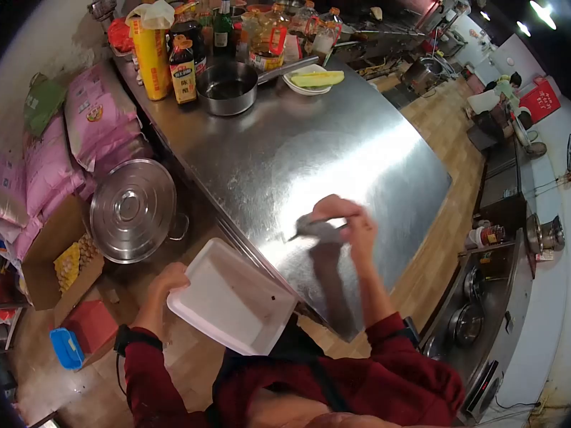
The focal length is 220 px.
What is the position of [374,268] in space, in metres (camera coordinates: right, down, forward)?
(0.172, 0.106, 0.393)

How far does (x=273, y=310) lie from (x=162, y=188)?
63.0 centimetres

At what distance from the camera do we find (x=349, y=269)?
507 millimetres

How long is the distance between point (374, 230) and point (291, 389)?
32.7 cm

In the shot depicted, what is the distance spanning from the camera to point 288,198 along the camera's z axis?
532mm

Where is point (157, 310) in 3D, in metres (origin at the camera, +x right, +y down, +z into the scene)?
(-0.279, 0.203, 0.380)

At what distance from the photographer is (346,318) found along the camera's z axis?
1.514 feet

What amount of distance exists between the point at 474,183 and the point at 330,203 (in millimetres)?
2818

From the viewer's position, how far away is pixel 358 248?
40.5 centimetres

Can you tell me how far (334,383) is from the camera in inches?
7.48

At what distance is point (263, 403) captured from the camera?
18.5 centimetres

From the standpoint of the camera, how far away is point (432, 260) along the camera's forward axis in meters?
1.530

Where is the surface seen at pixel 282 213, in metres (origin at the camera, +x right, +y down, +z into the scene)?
(-0.006, -0.001, 0.517)

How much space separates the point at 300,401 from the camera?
7.00 inches

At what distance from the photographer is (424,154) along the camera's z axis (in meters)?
0.717
